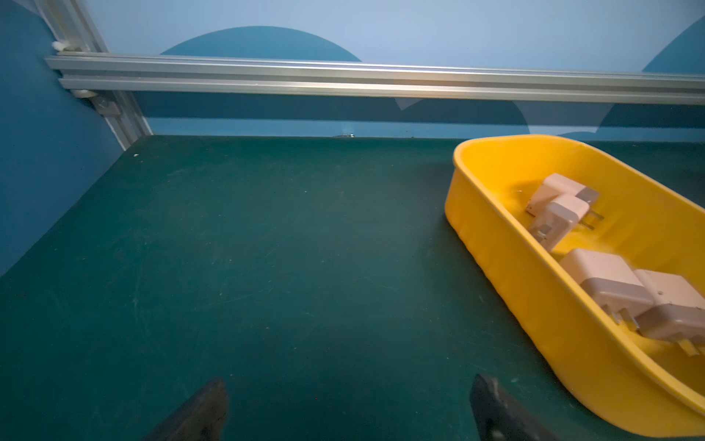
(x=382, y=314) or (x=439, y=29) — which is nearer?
(x=382, y=314)

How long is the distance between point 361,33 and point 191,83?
0.243 m

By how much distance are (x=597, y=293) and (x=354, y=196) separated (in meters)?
0.218

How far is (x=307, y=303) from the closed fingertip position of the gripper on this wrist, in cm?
10.5

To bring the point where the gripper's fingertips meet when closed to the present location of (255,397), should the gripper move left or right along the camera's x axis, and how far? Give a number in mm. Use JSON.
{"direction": "left", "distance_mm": 58}

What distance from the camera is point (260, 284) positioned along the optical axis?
0.672 ft

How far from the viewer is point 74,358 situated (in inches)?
6.43

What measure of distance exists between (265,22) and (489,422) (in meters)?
0.445

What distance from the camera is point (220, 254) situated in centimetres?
22.4

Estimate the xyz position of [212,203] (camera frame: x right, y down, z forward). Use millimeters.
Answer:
(-151, -30, 274)

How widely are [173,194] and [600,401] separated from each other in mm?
397

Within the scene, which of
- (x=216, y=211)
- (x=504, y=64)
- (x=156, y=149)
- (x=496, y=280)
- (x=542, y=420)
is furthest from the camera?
(x=504, y=64)

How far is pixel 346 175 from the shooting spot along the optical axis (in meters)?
0.309

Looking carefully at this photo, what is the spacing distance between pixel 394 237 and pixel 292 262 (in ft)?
0.326

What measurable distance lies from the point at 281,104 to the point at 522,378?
41.8cm

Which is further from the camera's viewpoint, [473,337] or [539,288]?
[473,337]

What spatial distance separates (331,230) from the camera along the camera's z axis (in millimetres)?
247

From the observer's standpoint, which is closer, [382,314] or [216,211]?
[382,314]

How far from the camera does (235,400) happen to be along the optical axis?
15.1 cm

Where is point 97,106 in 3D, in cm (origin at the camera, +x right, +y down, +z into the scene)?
(-35.7, -16.8, 35.0)

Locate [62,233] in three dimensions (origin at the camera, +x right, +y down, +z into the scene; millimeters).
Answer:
(-277, 0, 238)

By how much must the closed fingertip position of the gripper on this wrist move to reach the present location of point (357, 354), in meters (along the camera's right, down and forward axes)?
(0.006, 0.029, 0.077)

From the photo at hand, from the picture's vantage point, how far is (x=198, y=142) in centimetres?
34.3

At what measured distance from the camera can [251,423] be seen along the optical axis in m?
0.144

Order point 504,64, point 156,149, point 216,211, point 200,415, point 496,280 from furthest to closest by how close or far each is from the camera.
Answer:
1. point 504,64
2. point 156,149
3. point 216,211
4. point 496,280
5. point 200,415

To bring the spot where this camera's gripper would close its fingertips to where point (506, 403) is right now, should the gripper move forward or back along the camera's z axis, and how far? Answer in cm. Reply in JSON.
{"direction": "back", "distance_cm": 2.1}

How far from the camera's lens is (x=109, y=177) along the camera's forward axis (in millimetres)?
299
